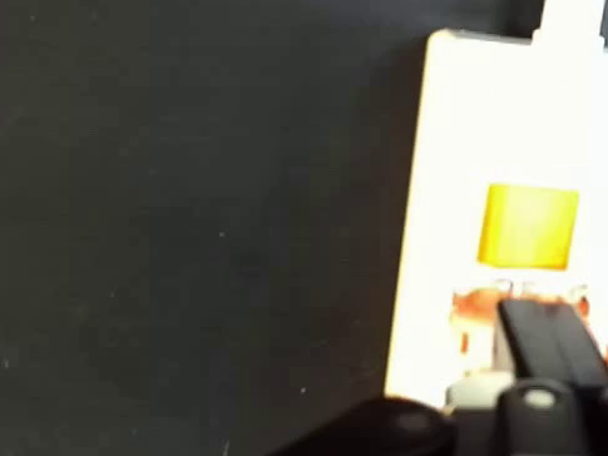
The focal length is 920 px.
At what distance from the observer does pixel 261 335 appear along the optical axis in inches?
9.85

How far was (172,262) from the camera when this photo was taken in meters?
0.245

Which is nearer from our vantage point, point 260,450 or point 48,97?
point 48,97

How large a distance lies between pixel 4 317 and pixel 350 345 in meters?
0.092

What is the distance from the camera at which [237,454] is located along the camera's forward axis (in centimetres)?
26.0

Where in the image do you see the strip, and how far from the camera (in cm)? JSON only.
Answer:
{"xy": [494, 114], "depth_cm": 19.5}

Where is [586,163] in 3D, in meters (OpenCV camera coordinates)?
(0.061, -0.014, 0.195)

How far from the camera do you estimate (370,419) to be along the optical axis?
11.9 centimetres

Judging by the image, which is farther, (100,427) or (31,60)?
(100,427)

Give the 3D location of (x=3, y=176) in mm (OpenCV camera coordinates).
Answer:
(-76, -13, 240)

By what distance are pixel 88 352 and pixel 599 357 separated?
0.505 feet

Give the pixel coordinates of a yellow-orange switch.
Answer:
(529, 227)

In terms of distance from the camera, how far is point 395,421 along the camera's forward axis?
11.7 centimetres

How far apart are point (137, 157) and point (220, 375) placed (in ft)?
0.208

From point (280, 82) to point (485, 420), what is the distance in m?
0.125

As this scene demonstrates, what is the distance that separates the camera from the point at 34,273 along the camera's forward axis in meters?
0.247

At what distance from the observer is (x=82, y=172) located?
239 millimetres

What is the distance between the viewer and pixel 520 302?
16.2cm
